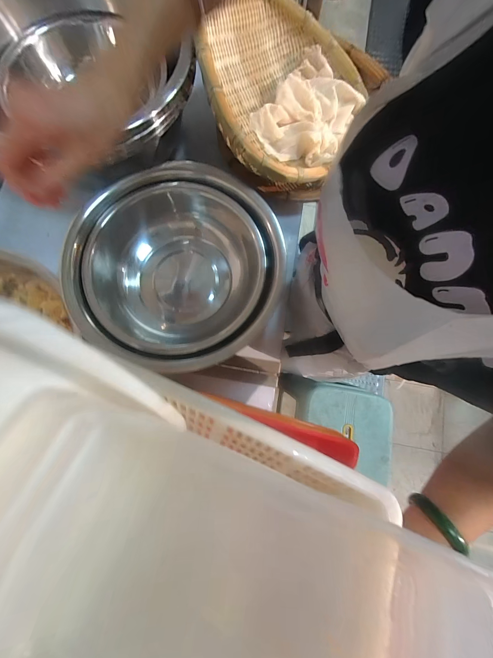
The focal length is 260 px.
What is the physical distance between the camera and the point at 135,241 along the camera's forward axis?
0.48 meters

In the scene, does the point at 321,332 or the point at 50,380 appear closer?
the point at 50,380

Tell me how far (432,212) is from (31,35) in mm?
727

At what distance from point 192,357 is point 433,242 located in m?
0.33

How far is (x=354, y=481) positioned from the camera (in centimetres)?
26.6

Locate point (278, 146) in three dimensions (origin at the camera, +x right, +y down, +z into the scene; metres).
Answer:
(0.065, -0.368, 0.516)

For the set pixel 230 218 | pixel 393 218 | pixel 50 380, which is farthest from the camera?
pixel 230 218

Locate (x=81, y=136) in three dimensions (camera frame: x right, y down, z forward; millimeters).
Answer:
(-132, -154, 205)

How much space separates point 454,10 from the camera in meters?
0.12

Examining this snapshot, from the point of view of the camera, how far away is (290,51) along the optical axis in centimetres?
51.8

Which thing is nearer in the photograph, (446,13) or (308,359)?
(446,13)

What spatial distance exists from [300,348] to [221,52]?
0.57 metres

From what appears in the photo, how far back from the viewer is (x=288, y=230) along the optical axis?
545 mm

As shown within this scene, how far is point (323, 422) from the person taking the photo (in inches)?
32.37

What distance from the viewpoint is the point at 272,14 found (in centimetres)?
48.1

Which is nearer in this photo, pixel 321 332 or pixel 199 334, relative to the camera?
pixel 321 332

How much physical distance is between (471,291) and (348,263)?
3.47 inches

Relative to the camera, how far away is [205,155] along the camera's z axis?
58.2 centimetres

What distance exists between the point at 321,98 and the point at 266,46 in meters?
0.15

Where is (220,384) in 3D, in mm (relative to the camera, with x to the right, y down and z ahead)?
(-50, 106, 489)

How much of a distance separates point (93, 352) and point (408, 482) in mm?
1482

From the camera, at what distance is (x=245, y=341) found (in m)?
0.41

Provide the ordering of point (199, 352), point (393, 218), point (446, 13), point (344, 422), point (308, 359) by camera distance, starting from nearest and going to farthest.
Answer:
point (446, 13) → point (393, 218) → point (199, 352) → point (308, 359) → point (344, 422)
